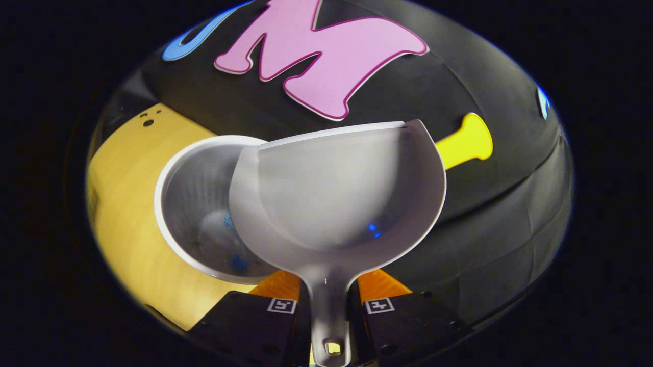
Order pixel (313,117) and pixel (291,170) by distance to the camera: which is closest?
Pixel (291,170).
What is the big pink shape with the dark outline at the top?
It is a letter M.
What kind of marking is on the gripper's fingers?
Black-and-white square tags
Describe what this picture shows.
A wide-angle view shows a gripper with a grey scoop-shaped dustpan beside a pale round container, with a black surface and large colourful letters behind.
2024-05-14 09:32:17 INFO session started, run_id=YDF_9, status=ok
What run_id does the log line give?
YDF_9
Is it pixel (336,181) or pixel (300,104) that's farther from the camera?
Pixel (300,104).
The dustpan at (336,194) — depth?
14.7cm.
